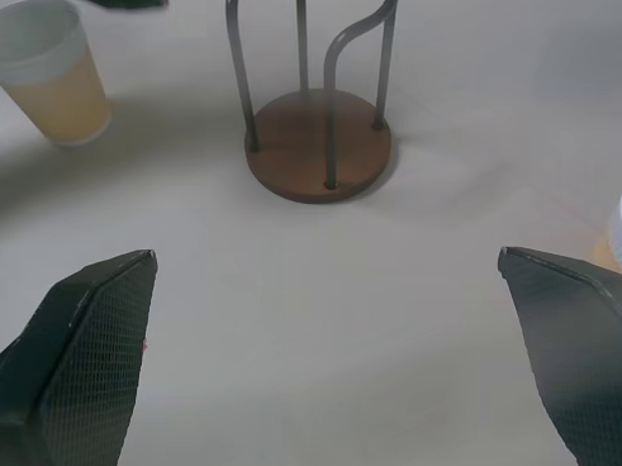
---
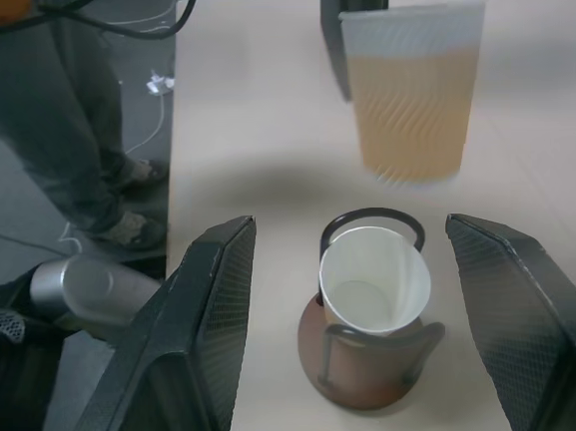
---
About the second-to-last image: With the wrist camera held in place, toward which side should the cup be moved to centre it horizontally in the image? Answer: right
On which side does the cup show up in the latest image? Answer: right
